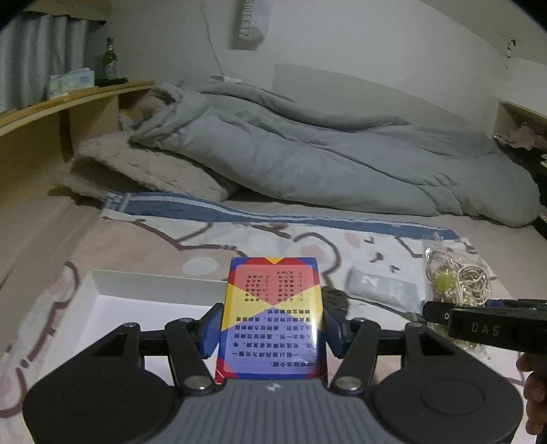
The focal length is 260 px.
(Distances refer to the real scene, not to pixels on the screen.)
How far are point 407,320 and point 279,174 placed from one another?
47.5 centimetres

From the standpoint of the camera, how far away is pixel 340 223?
1.969ft

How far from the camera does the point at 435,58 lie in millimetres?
843

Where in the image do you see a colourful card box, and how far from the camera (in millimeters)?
[271, 313], 139 millimeters

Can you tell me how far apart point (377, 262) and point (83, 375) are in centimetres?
52.9

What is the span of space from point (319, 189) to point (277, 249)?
10.54 inches

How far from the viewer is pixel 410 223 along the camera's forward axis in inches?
26.24

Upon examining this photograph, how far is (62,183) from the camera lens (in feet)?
1.658

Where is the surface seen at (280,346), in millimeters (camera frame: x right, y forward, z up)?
(3, 126, -51)

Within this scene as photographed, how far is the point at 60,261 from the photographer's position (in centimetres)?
39.2

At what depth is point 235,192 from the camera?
2.422ft

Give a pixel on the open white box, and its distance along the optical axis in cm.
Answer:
(150,285), 34.9 cm

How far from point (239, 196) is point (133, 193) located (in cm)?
30.2

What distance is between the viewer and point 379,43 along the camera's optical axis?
83.9cm

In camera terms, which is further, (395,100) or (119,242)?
(395,100)

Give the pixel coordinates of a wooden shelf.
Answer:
[51, 115]

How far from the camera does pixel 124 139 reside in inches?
20.81

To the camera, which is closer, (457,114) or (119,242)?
(119,242)

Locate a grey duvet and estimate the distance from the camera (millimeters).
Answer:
(325,161), 707 millimeters

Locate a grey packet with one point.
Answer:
(382, 288)

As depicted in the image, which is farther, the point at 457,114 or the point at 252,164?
the point at 457,114

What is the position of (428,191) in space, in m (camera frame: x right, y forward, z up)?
(0.520, 0.727, 0.196)
